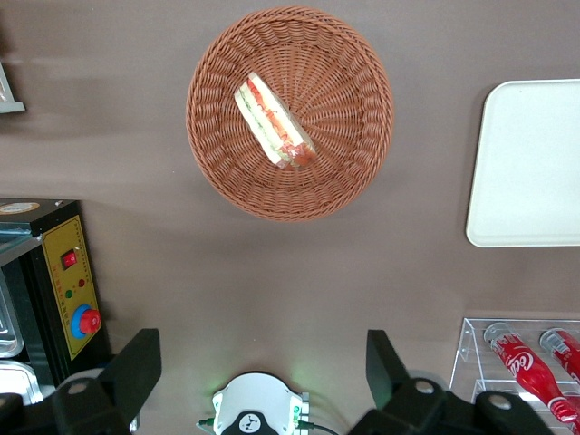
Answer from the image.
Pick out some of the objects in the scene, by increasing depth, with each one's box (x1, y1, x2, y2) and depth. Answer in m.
wrapped sandwich: [235, 72, 316, 169], 0.440 m
brown wicker basket: [186, 7, 393, 221], 0.511 m
red soda bottle: [484, 323, 578, 423], 0.548 m
white tray: [466, 80, 580, 247], 0.573 m
clear plastic bin: [450, 318, 580, 435], 0.699 m

